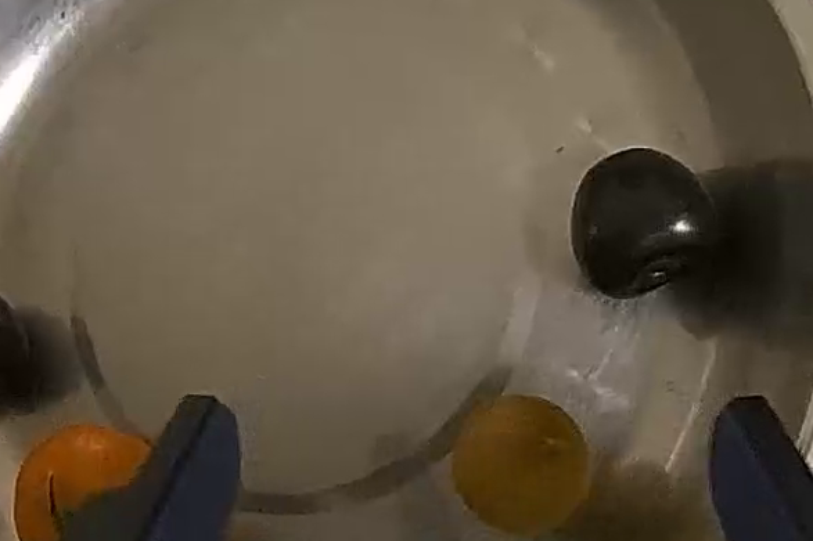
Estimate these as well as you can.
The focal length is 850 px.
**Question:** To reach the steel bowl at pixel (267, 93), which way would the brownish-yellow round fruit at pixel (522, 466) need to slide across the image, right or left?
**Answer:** left

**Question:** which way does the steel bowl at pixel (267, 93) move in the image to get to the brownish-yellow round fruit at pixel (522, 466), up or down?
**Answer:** down

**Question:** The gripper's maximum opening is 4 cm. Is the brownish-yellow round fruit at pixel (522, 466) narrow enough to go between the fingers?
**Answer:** yes

